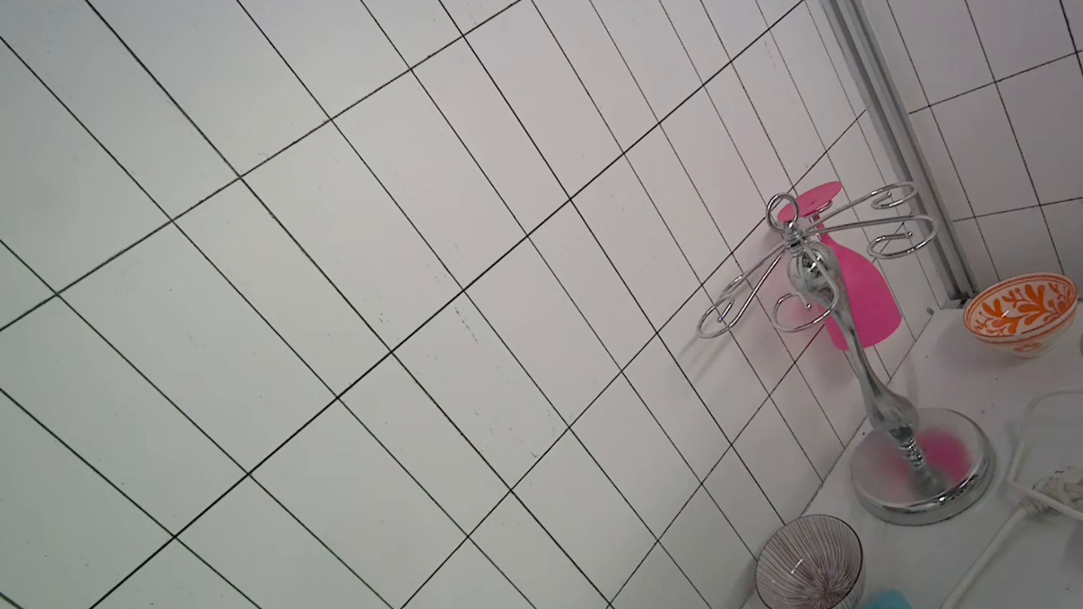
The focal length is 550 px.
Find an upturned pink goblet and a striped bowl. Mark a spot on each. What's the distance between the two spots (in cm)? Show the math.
Upturned pink goblet: pixel (865, 297), depth ≈ 60.3 cm
Striped bowl: pixel (811, 568), depth ≈ 57.8 cm
Gap across the image ≈ 27.8 cm
Depth gap = 60.3 - 57.8 = 2.5 cm
Straight-line distance = √(gap across the image² + depth gap²) = √(27.8² + 2.5²) = 27.9 cm
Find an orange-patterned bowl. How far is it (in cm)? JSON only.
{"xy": [1024, 312], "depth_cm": 66.6}
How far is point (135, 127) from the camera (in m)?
0.369
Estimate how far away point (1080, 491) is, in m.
0.476
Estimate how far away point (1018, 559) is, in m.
0.482
